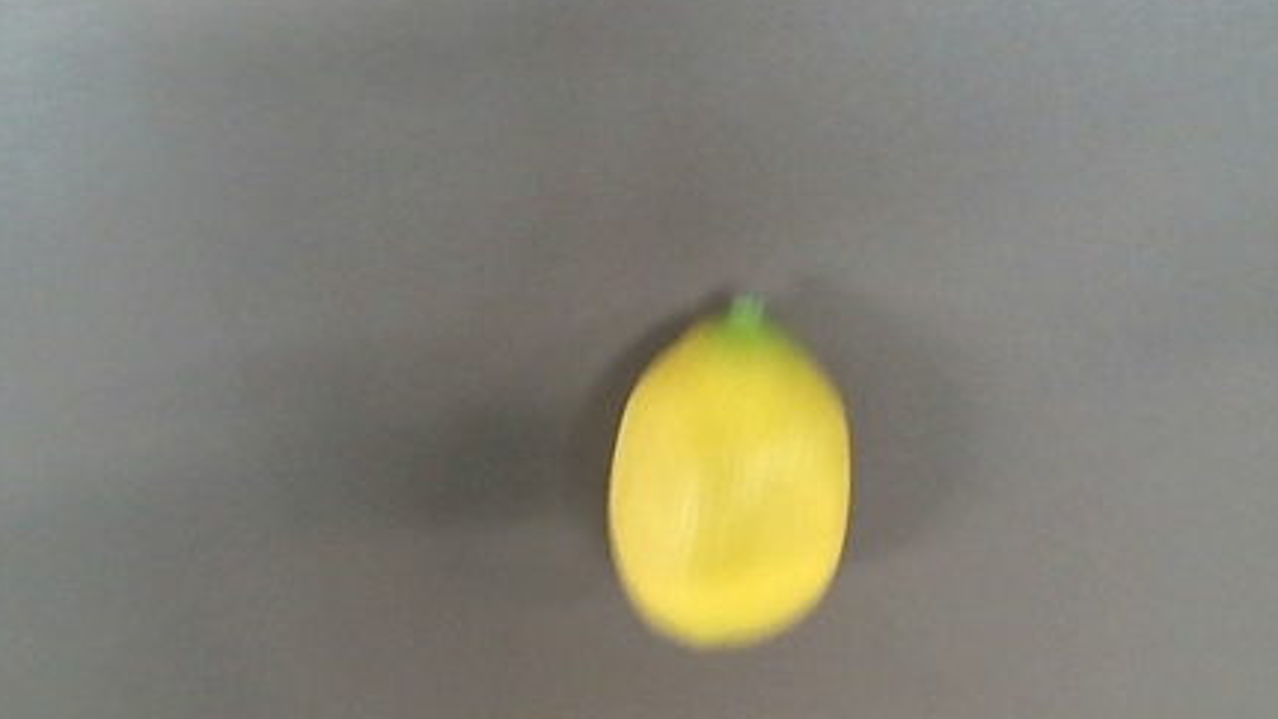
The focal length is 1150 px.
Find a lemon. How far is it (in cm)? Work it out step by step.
Location: (732, 441)
Edge pixels: (729, 310), (729, 646)
Apparent size = 646 - 310 = 336 px
Physical size ≈ 8.7 cm
Depth = focal length * physical size / apparent size = 1150 * 8.7 / 336 = 29.8 cm
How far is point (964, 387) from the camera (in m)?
0.318
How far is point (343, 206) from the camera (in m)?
0.318
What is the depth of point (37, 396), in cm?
35.6
